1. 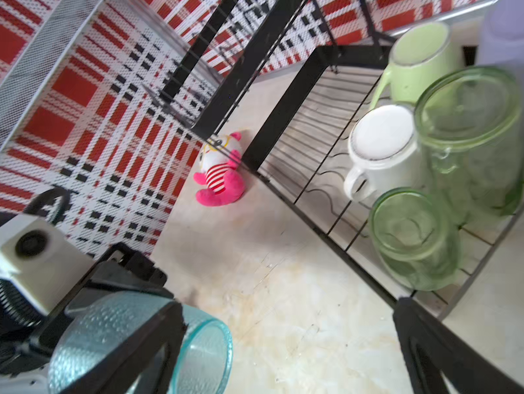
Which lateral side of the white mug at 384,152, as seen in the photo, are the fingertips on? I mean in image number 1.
left
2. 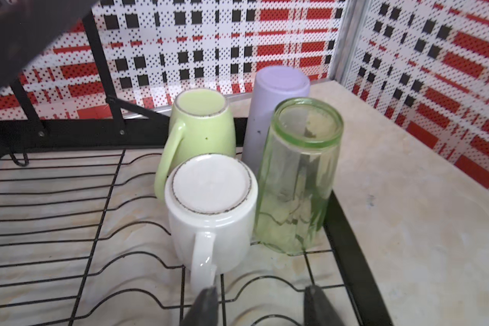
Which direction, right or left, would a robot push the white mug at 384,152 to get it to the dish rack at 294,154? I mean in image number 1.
left
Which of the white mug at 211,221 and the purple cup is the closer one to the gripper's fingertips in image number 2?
white mug
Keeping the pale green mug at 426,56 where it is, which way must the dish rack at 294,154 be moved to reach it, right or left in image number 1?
right
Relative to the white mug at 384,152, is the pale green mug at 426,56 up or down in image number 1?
up
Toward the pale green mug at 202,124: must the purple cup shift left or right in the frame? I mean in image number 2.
left
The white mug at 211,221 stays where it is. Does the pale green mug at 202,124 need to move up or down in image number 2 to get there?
down
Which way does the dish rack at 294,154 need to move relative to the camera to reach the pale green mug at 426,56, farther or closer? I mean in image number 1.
closer
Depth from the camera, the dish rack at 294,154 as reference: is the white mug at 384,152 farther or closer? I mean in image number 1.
closer
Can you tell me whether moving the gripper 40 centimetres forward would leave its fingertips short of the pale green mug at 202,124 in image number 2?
no
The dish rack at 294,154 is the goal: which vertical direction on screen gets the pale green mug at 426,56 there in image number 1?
down
